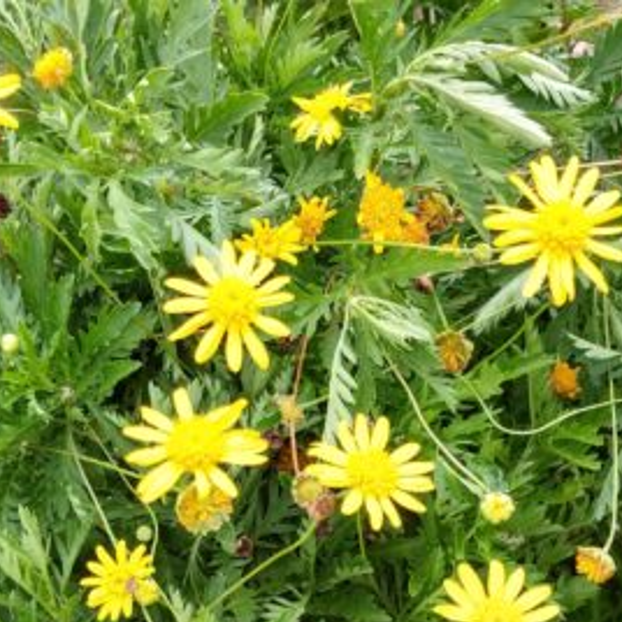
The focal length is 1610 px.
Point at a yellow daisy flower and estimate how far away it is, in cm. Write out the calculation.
Location: (560, 228)
Endpoints: (551, 156), (558, 307)
Size in the image = √((558 − 551)² + (307 − 156)²) = 151 px
True size ≈ 5.0 cm
Distance from the camera = focal length × true size / size in the image = 1610 × 5.0 / 151 = 53.3 cm
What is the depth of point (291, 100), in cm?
57.0
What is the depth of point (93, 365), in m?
0.536
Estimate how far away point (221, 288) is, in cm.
51.1
